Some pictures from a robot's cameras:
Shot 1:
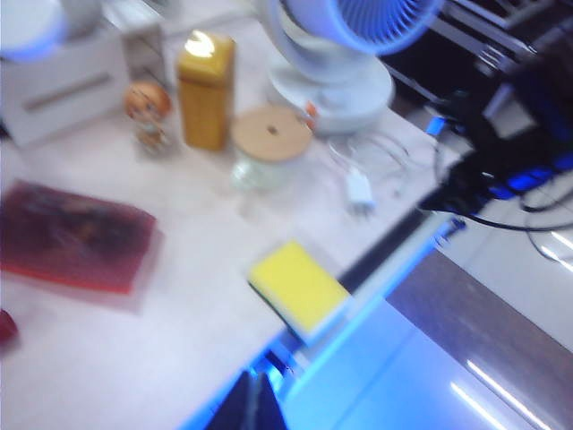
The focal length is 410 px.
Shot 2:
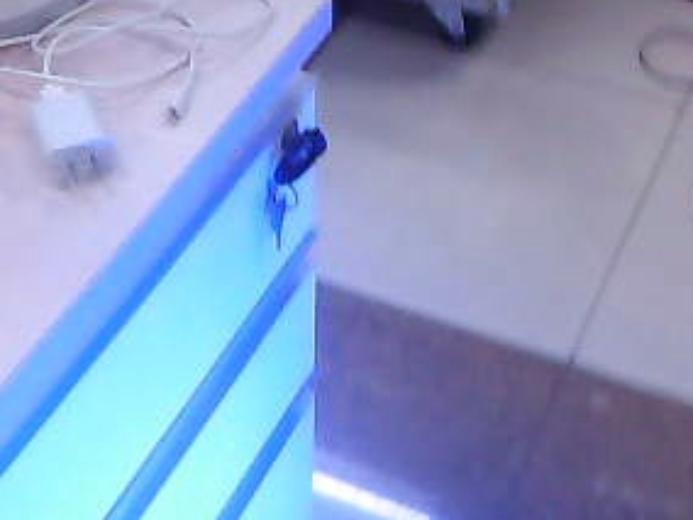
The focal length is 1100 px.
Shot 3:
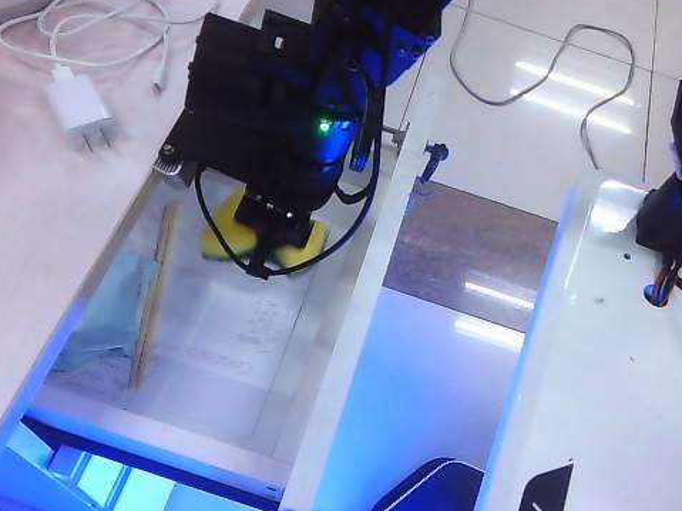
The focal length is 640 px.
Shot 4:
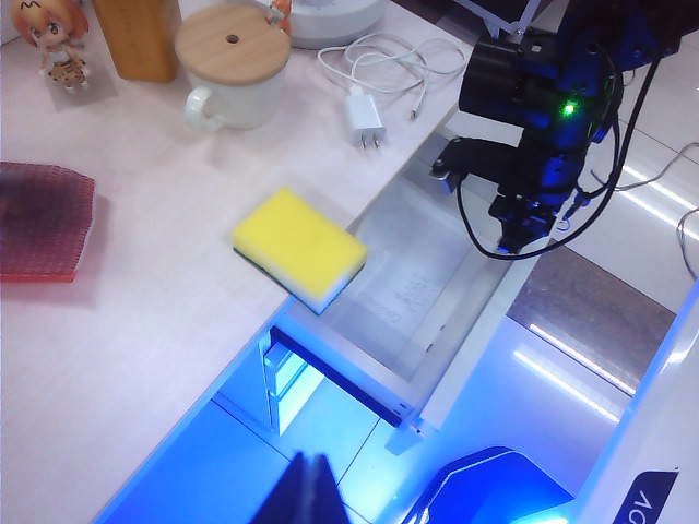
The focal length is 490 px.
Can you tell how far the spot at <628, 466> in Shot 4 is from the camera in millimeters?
408 mm.
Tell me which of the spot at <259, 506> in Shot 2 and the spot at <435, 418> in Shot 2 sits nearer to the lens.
The spot at <259, 506> in Shot 2.
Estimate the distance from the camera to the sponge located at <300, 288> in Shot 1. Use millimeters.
450 mm.
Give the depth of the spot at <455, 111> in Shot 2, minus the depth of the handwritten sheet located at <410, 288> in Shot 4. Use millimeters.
1305 mm.
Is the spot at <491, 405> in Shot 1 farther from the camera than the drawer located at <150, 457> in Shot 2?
Yep.
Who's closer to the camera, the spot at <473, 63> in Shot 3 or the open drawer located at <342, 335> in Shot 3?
The open drawer located at <342, 335> in Shot 3.
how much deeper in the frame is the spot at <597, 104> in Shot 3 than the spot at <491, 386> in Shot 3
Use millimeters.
462 mm.
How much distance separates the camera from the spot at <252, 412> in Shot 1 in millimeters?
80 mm.
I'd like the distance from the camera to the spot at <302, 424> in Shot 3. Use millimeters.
500 mm.
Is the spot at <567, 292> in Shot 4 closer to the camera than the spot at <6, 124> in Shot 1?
Nope.
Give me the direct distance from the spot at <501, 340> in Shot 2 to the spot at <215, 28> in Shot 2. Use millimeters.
950 mm.
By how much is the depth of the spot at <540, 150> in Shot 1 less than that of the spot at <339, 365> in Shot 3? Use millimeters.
93 mm.
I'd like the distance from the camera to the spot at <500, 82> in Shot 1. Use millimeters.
1617 mm.
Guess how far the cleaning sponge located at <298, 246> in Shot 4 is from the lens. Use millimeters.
429 mm.
